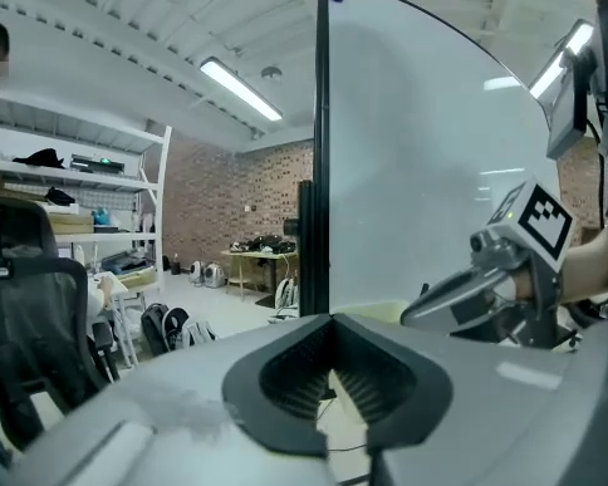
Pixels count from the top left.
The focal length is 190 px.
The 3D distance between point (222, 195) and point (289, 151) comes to 1.5 meters.
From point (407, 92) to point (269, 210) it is 2.8 meters.
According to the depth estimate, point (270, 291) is 2.9 meters from the camera.
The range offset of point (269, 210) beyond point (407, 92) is 2.7 meters.
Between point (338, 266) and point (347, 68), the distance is 0.3 meters.
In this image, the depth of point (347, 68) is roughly 0.2 meters.
